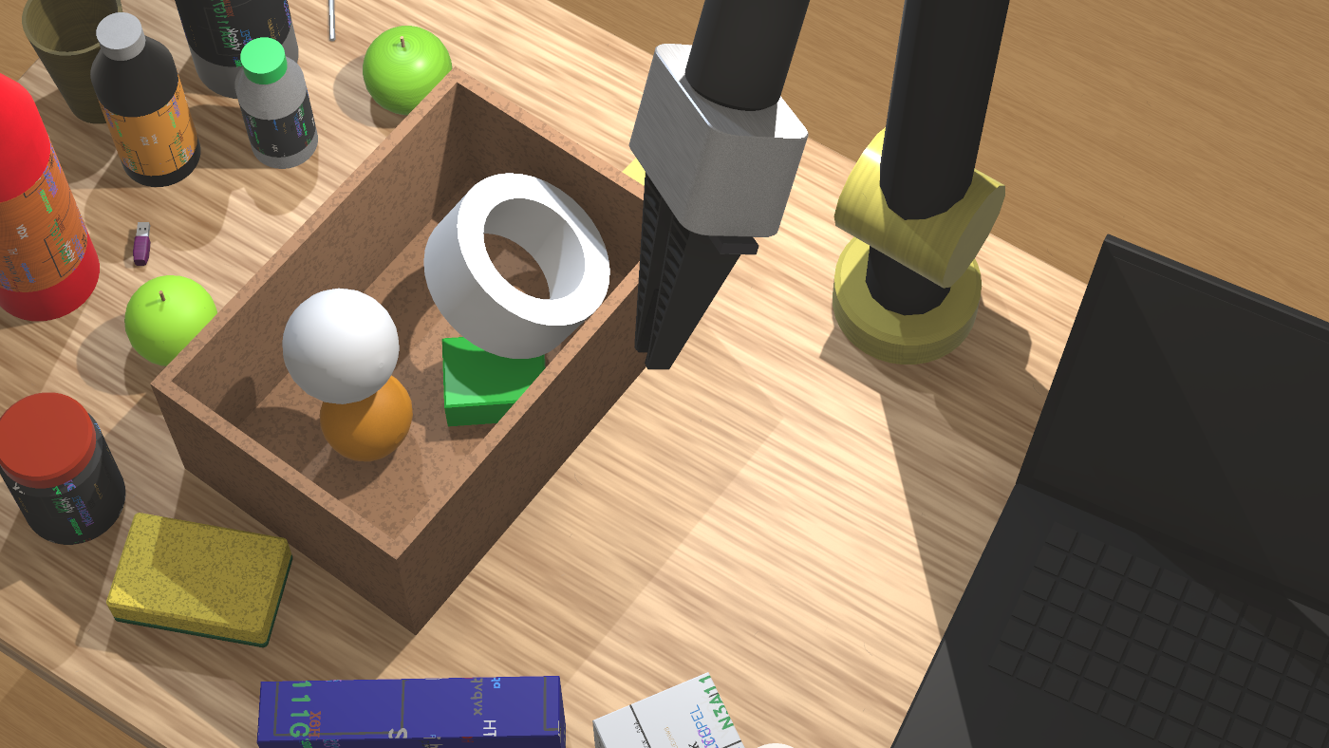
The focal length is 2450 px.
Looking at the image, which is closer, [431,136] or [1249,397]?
[1249,397]

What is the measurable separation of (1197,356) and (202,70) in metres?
0.737

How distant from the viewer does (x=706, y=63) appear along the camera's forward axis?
114.4 centimetres

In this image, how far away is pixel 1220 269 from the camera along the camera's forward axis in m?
2.666

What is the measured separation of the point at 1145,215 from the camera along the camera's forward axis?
8.856ft

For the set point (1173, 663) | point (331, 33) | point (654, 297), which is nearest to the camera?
point (654, 297)

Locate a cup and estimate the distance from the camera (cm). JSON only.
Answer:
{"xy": [65, 37], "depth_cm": 174.1}

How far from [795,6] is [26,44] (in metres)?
1.883

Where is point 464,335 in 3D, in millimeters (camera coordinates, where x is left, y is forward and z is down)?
(131, 1602, -25)

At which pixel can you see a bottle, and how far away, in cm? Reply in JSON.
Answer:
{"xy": [275, 105], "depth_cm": 167.8}

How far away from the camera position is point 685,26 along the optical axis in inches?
111.23

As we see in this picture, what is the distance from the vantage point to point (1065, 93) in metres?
2.777

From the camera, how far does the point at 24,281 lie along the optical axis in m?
1.638

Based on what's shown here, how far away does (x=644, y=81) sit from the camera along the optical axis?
5.828 ft

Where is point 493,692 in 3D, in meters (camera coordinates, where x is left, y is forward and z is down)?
(0.102, 1.461, 0.190)

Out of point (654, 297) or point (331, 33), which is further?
point (331, 33)

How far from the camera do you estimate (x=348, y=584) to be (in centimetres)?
158.4

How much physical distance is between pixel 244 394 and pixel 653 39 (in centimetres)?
128.6

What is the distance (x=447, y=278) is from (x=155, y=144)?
25.4 centimetres
